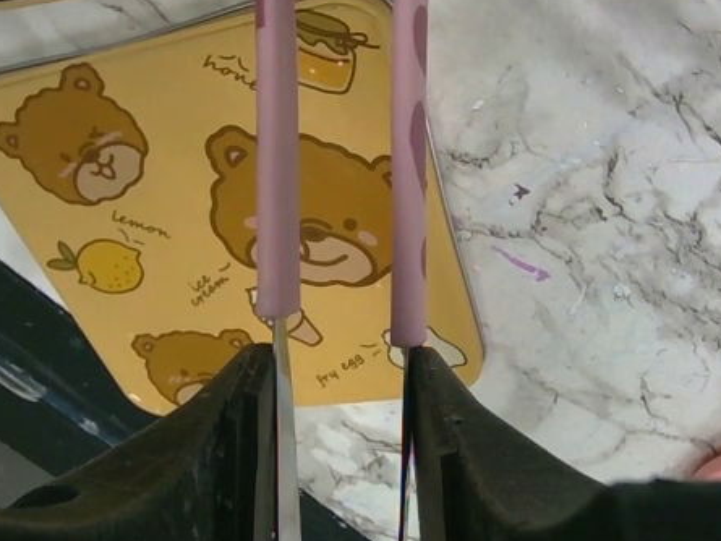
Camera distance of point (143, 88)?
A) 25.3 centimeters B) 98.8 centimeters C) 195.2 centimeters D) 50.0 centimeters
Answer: A
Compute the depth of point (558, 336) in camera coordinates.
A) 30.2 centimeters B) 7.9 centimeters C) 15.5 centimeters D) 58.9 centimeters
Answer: A
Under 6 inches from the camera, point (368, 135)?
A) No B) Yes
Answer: A
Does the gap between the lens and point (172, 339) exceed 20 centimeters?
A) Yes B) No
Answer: A
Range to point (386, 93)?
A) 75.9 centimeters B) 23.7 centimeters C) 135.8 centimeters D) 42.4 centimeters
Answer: B
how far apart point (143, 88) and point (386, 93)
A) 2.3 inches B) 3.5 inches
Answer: B
